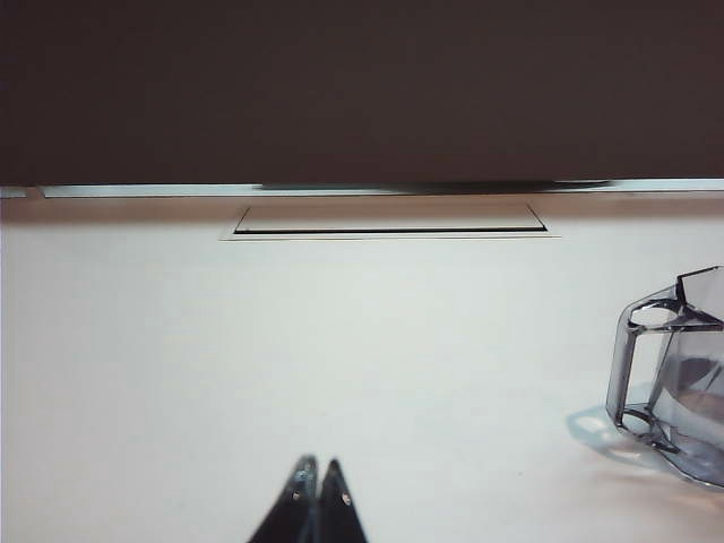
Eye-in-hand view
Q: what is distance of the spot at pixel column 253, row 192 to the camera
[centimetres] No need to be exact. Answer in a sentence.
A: From the viewpoint of this photo, the spot at pixel column 253, row 192 is 74 cm away.
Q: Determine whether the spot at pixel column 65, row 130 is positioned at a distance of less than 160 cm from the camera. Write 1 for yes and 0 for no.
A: 1
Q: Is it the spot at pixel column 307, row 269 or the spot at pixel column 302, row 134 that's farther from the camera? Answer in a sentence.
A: Between the spot at pixel column 307, row 269 and the spot at pixel column 302, row 134, the object deeper in the scene is the spot at pixel column 302, row 134.
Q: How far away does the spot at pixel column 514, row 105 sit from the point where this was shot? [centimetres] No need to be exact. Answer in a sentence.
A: Measured from the camera, the spot at pixel column 514, row 105 is 65 cm away.
